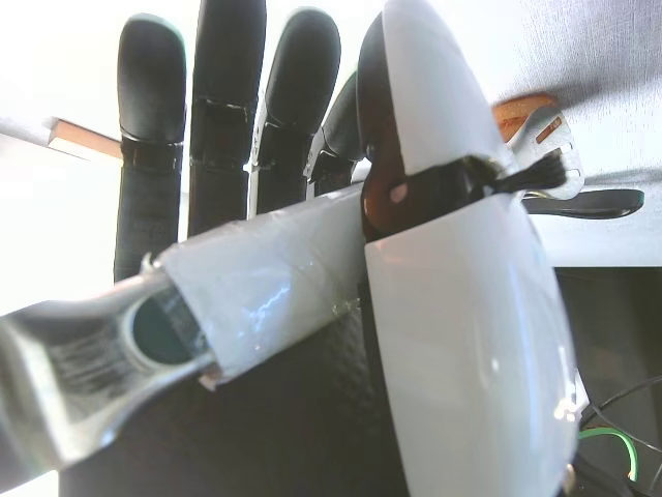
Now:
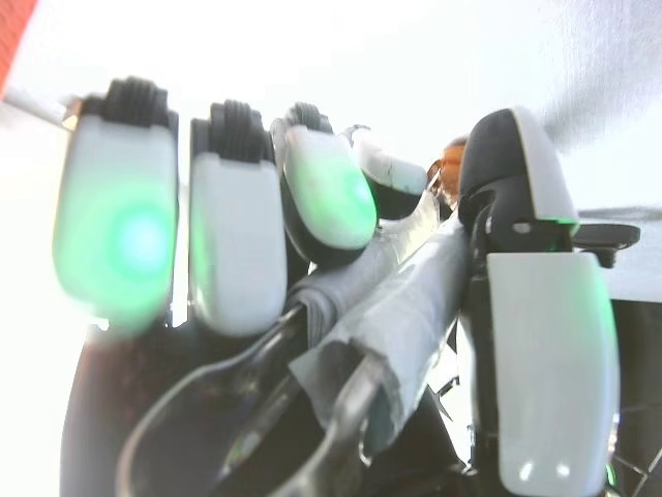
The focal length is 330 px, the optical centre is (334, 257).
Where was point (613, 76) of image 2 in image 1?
[578, 32]
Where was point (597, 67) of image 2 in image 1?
[558, 25]
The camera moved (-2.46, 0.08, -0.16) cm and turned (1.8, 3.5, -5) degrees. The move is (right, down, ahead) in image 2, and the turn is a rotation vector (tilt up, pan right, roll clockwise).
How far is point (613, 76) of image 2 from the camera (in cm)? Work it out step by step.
Same point in image 1: (578, 32)
Lens distortion: too large to triangulate
Estimated depth ≈ 14.0 cm
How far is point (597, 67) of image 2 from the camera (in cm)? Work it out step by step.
Same point in image 1: (558, 25)
Lens distortion: too large to triangulate
Estimated depth ≈ 13.8 cm
